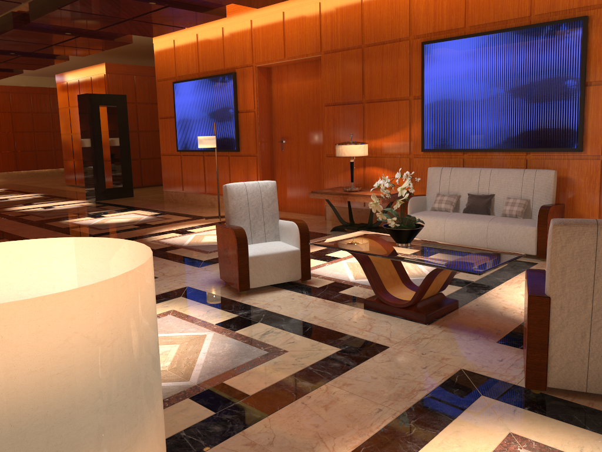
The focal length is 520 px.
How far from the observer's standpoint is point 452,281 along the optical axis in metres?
4.92

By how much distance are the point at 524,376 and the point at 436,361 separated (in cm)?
54

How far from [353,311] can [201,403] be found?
66.1 inches

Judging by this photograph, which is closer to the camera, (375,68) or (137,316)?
(137,316)

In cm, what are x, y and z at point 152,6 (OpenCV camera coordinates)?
(-212, -283, 744)

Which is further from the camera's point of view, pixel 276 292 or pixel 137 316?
pixel 276 292

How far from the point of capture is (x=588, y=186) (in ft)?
19.1

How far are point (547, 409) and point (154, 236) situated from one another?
607cm

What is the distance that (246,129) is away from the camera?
31.5 ft

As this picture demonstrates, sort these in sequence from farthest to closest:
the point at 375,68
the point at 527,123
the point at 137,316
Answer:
1. the point at 375,68
2. the point at 527,123
3. the point at 137,316

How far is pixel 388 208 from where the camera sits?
4379 millimetres

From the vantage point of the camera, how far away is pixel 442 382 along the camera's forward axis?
295 cm

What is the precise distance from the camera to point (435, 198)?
6663 millimetres

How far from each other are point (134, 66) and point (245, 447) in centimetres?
1419

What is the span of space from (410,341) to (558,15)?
14.3ft

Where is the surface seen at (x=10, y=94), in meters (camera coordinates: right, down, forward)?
(-11.88, -4.52, 21.29)

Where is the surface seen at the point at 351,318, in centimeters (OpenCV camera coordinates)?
(39, 87, 400)

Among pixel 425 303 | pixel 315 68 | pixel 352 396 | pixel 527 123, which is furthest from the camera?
pixel 315 68

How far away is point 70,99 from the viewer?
15850 mm

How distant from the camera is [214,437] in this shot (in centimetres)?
247

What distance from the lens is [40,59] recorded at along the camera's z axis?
465 inches

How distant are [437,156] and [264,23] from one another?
3.96m

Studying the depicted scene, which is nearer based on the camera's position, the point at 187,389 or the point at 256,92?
the point at 187,389
